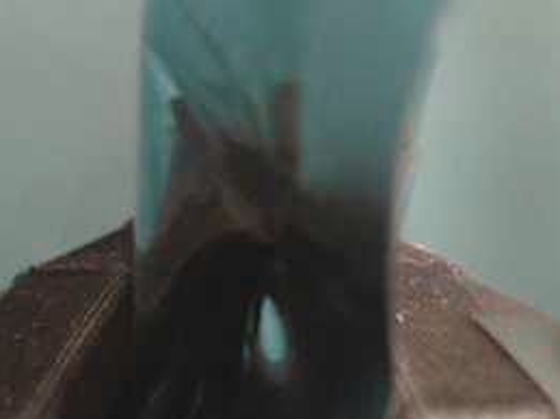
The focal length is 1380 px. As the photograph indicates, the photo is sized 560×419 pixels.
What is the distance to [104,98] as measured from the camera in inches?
7.94

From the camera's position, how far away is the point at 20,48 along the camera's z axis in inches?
8.08

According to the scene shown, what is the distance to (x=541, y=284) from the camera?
0.191 metres

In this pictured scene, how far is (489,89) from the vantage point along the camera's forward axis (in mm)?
206

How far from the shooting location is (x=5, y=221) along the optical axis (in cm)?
19.1
